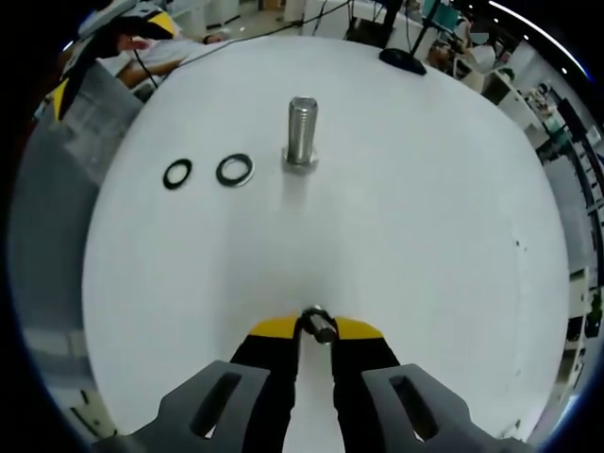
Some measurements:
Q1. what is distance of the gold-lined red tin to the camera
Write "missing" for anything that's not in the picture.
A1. missing

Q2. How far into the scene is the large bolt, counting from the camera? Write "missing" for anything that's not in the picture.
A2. 126 millimeters

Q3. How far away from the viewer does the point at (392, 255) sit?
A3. 152 millimeters

